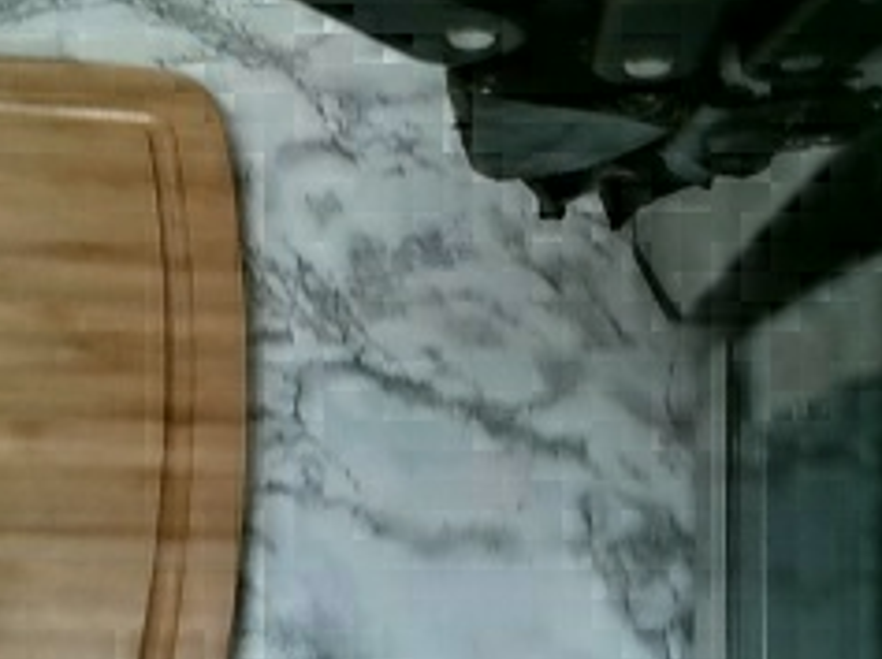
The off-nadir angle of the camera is 21°.
